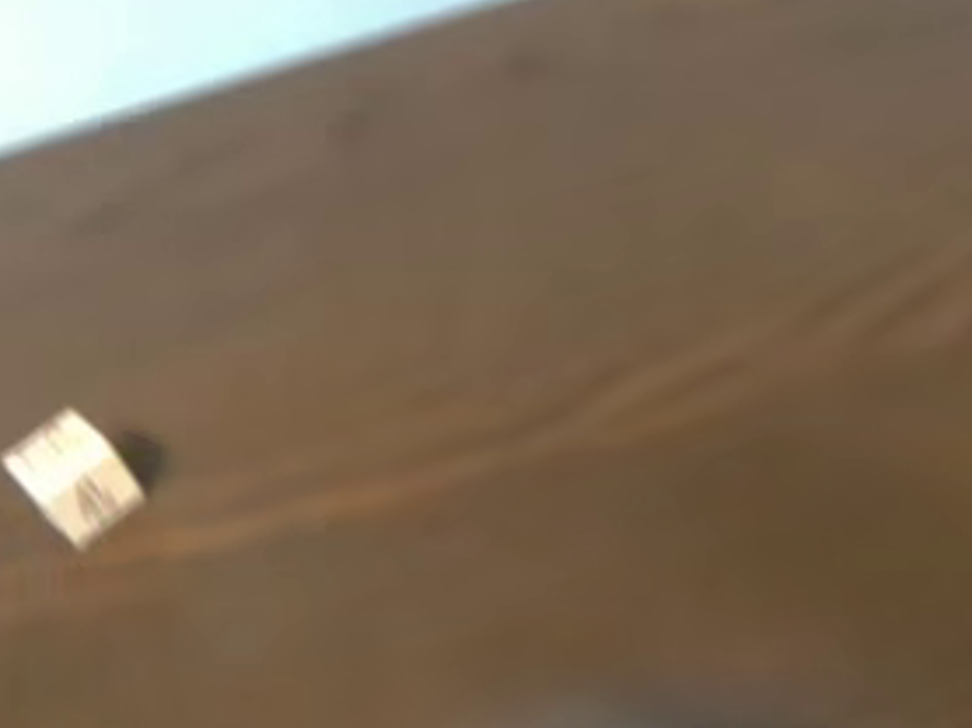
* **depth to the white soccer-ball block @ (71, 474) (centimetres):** 39
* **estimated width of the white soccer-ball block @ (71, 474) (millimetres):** 32
